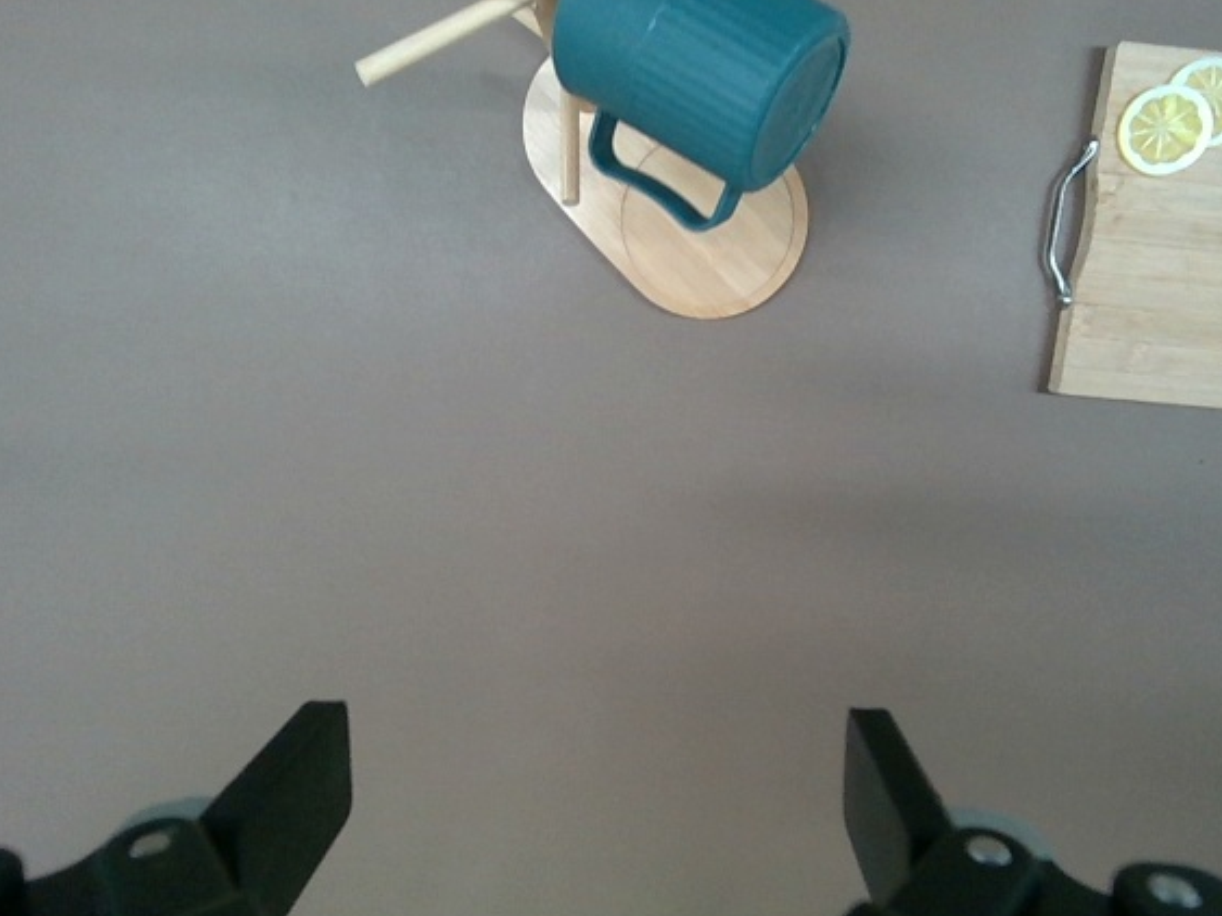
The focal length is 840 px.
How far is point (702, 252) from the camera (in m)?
0.59
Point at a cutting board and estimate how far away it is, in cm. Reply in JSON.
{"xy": [1170, 248], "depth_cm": 58.2}
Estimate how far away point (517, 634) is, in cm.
64.2
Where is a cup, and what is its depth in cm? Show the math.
Position in the image: (693, 46)
Edge pixels: (559, 0), (806, 144)
Apparent size = √((806 − 559)² + (144 − 0)²) = 286 px
Actual size ≈ 11.7 cm
Depth = focal length × actual size / apparent size = 840 × 11.7 / 286 = 34.4 cm
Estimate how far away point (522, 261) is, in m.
0.59
